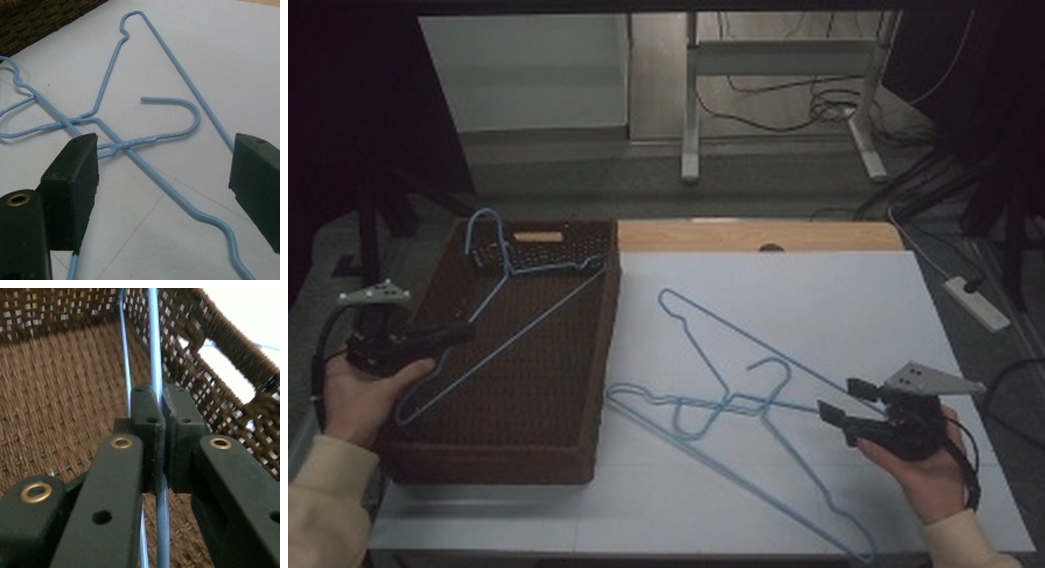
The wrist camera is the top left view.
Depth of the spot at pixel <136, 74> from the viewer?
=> 280 mm
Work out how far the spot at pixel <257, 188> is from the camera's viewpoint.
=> 85 mm
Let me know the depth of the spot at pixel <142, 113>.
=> 239 mm
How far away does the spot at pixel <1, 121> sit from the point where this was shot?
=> 259 mm
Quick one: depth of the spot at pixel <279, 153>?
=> 84 mm
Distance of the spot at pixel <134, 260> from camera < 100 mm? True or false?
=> false
